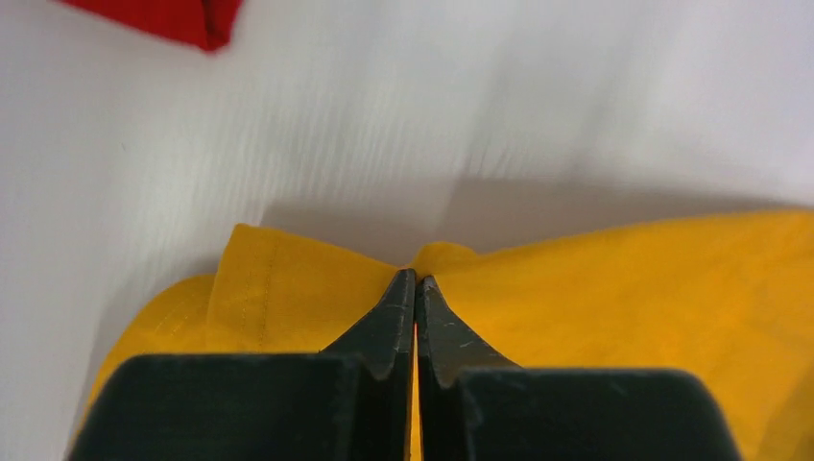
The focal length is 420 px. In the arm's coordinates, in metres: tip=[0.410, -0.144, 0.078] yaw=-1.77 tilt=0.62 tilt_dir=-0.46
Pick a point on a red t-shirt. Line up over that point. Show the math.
Red t-shirt: at (182, 19)
Going straight down, the gripper lands at: (391, 236)
Gap right in the image: about -0.079 m
Gap up in the image: about 0.092 m
Image right, in the arm's axes = (cos(yaw), sin(yaw)) = (cos(-1.77), sin(-1.77)) = (-0.198, -0.980)
Image up, in the arm's axes = (-sin(yaw), cos(yaw)) = (0.980, -0.198)
Move = gap right * image right + gap up * image up = -0.079 * (-0.198, -0.980) + 0.092 * (0.980, -0.198) = (0.106, 0.059) m
New position = tip + move = (0.410, -0.144) + (0.106, 0.059) = (0.516, -0.085) m
Distance to move = sqrt(0.106^2 + 0.059^2) = 0.121 m
Lined up already (within 0.02 m)? 0.121 >= 0.02, so no
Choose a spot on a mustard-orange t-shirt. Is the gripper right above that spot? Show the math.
Mustard-orange t-shirt: at (595, 278)
Going straight down, the gripper lands at: (391, 236)
Gap right in the image: about 0.105 m
Gap up in the image: about -0.024 m
Image right, in the arm's axes = (cos(yaw), sin(yaw)) = (cos(-1.77), sin(-1.77)) = (-0.198, -0.980)
Image up, in the arm's axes = (-sin(yaw), cos(yaw)) = (0.980, -0.198)
Move = gap right * image right + gap up * image up = 0.105 * (-0.198, -0.980) + (-0.024) * (0.980, -0.198) = (-0.044, -0.098) m
New position = tip + move = (0.410, -0.144) + (-0.044, -0.098) = (0.366, -0.242) m
Distance to move = sqrt((-0.044)^2 + (-0.098)^2) = 0.107 m
Lined up (within 0.02 m)? 0.107 >= 0.02, so no
